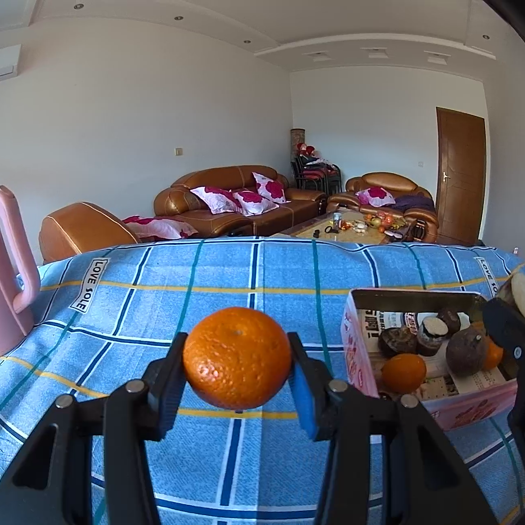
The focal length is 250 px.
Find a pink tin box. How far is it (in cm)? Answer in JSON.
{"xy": [374, 307], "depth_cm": 24.8}
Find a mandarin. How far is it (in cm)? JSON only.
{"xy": [238, 358], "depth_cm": 8.6}
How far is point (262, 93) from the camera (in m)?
3.112
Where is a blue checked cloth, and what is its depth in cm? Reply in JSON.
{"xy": [222, 467], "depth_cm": 12.9}
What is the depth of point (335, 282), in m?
0.289
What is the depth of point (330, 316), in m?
0.271
